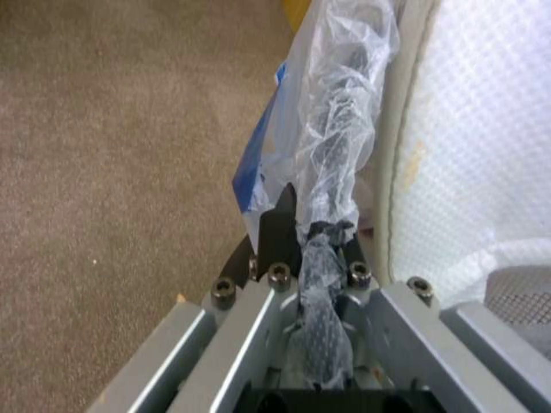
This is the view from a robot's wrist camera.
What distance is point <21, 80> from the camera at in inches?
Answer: 16.3 in
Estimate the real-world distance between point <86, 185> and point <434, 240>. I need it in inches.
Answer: 17.5 in
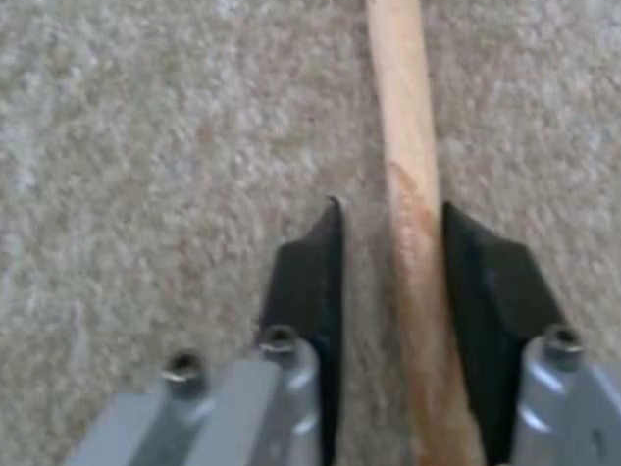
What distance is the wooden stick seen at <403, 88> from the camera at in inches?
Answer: 5.0 in
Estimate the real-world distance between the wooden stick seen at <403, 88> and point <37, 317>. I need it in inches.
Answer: 4.0 in
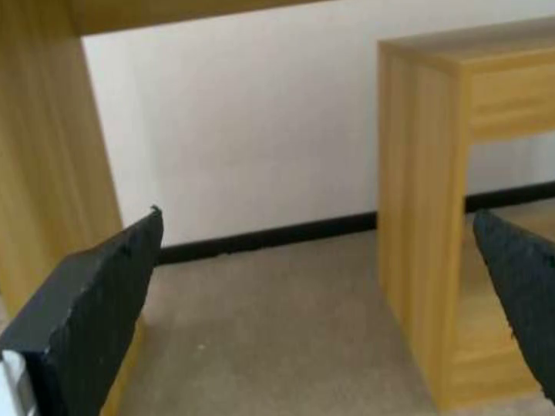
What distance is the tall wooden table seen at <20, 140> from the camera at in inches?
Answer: 22.0 in
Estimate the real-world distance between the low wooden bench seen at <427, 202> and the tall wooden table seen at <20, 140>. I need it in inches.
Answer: 25.9 in
